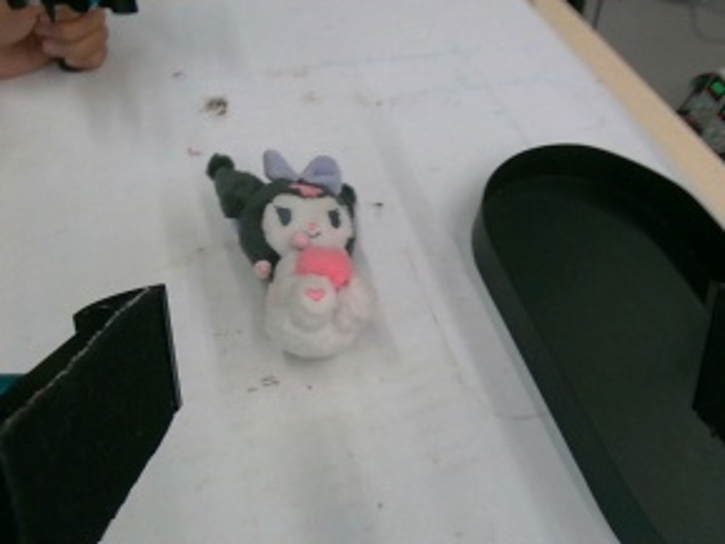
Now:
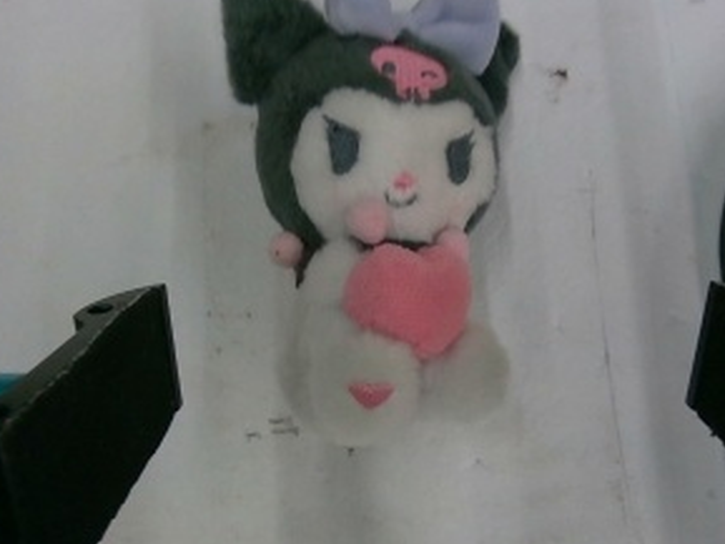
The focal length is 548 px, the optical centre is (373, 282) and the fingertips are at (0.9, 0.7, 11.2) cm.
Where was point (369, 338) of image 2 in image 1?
[310, 275]
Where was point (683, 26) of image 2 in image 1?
[431, 180]
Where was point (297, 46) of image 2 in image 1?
[254, 190]
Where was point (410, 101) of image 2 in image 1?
[309, 197]
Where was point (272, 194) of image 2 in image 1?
[252, 245]
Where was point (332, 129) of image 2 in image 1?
[278, 209]
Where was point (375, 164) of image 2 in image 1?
[299, 220]
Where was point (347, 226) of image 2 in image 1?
[291, 244]
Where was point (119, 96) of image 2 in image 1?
[148, 242]
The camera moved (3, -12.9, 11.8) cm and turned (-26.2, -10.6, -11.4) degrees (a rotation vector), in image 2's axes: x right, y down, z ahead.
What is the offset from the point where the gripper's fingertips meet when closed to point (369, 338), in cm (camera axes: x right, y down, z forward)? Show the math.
Match in image 1: (310, 275)
Lens distortion: small
With the camera's turn undone = (310, 275) rotated by (26.2, 10.6, 11.4) degrees = (442, 2)
Parallax in y = 2 − 338 = -336 px
Pixels from centre = 2 − 282 = -280 px
Depth = (focal length × move down − pixels from centre × move ahead) ÷ parallax = (548 × (-12.9) − (-280) × 11.8) ÷ (-336) = (-7069.2 − (-3304)) ÷ (-336) = -3765.2 ÷ (-336) = 11.2 cm
Right of the camera = (x − centre x) × depth ÷ focal length = (369 − 373) × 11.2 ÷ 548 = -0.1 cm
Down from the camera = (y − centre y) × depth ÷ focal length = (338 − 282) × 11.2 ÷ 548 = 1.1 cm
Offset = (right, down, depth) − fingertips = (-0.1, 1.1, 11.2) − (0.9, 0.7, 11.2) = (-1.0, 0.4, 0.0) cm
Between the fingers? yes
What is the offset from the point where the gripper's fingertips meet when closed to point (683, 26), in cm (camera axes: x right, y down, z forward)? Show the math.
Match in image 1: (431, 180)
Lens distortion: small
With the camera's turn undone = (431, 180) rotated by (26.2, 10.6, 11.4) degrees = (618, -108)
Parallax in y = -108 − 26 = -134 px
Pixels from centre = -108 − 282 = -390 px
Depth = (focal length × move down − pixels from centre × move ahead) ÷ parallax = (548 × (-12.9) − (-390) × 11.8) ÷ (-134) = (-7069.2 − (-4602)) ÷ (-134) = -2467.2 ÷ (-134) = 18.4 cm
Right of the camera = (x − centre x) × depth ÷ focal length = (683 − 373) × 18.4 ÷ 548 = 10.4 cm
Down from the camera = (y − centre y) × depth ÷ focal length = (26 − 282) × 18.4 ÷ 548 = -8.6 cm
Offset = (right, down, depth) − fingertips = (10.4, -8.6, 18.4) − (0.9, 0.7, 11.2) = (9.5, -9.3, 7.2) cm
Between the fingers? no
